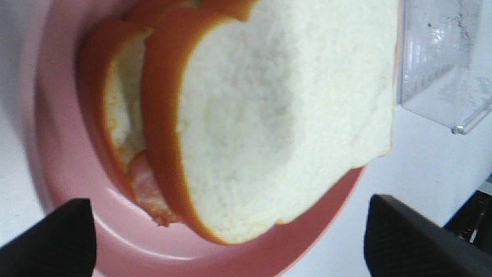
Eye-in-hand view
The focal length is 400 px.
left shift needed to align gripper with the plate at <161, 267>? yes
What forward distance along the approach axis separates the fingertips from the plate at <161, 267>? 2.0 inches
